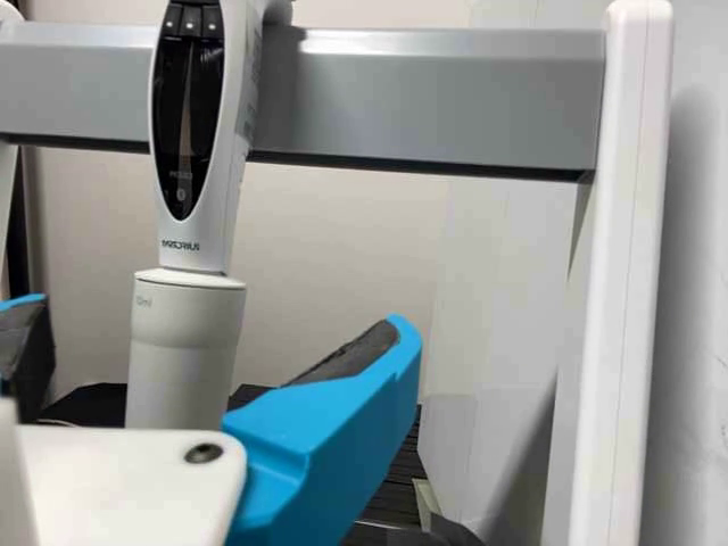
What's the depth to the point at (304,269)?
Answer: 32.7 inches
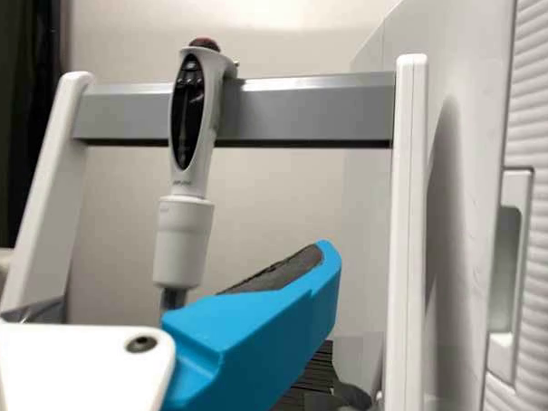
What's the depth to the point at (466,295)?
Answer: 9.6 inches
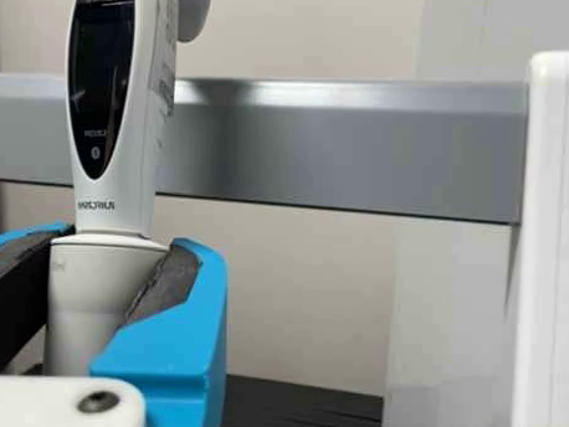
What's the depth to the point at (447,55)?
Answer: 15.6 inches
